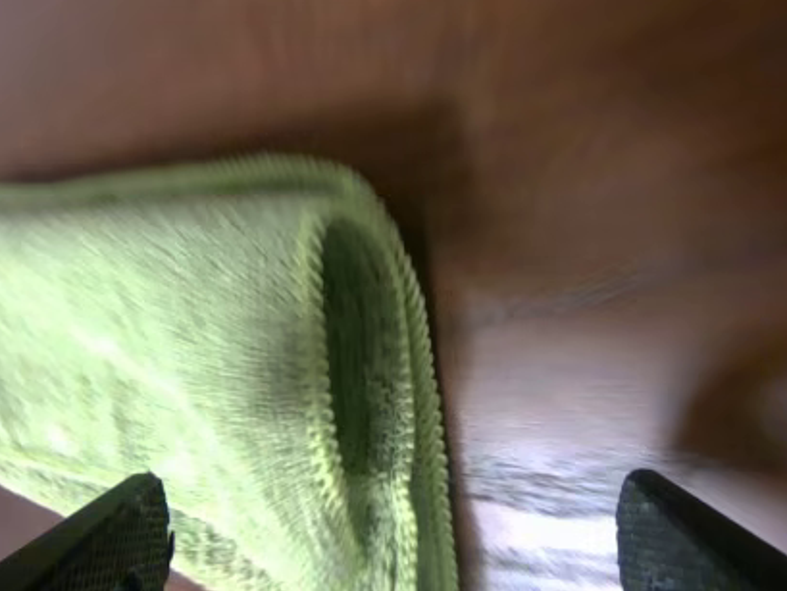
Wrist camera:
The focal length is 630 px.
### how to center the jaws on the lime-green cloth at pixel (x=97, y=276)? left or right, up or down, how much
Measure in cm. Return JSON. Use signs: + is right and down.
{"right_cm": -7.3, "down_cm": -0.9}

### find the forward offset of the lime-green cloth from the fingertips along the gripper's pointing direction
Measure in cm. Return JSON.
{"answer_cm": 7.2}

